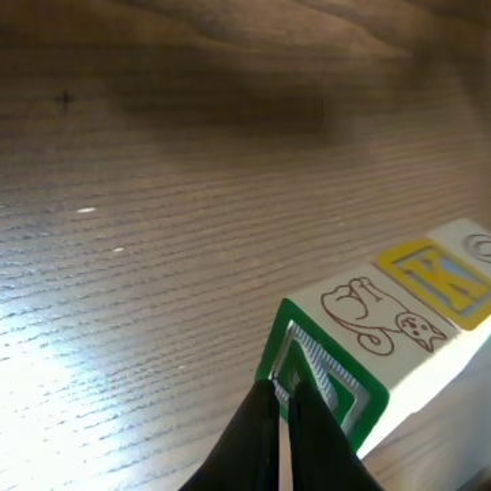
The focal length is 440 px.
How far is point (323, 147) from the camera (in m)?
0.201
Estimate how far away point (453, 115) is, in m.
0.252
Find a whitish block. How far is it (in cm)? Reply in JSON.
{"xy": [381, 332], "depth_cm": 8.9}
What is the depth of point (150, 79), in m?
0.149
